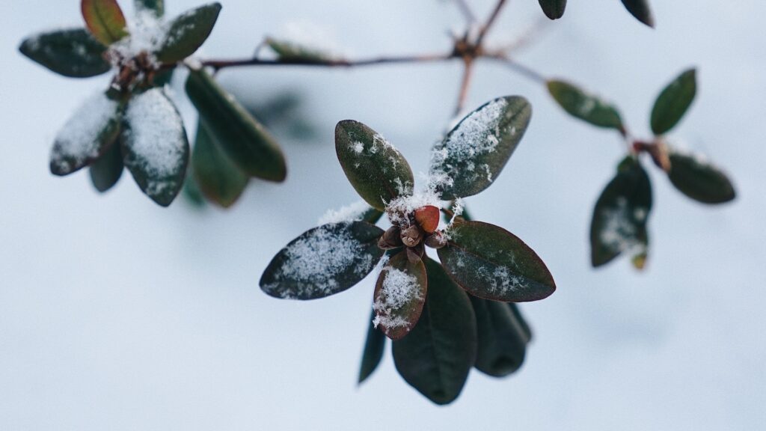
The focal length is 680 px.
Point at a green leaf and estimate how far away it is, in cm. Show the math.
Position in the image: (439, 340)
Edges: (431, 400), (440, 266)
Size in the image = √((440 - 431)² + (400 - 266)²) = 134 px
True size ≈ 4.2 cm
Distance = focal length × true size / size in the image = 680 × 4.2 / 134 = 21.3 cm
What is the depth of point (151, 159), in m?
0.211
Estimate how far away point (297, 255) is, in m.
0.189
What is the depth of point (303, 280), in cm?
18.7
